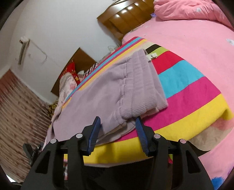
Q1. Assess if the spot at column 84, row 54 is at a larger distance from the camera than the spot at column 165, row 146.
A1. yes

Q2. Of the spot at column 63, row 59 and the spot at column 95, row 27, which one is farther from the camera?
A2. the spot at column 63, row 59

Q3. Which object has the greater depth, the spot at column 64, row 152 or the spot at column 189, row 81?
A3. the spot at column 189, row 81

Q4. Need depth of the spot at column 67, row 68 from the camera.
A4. 1.54 meters

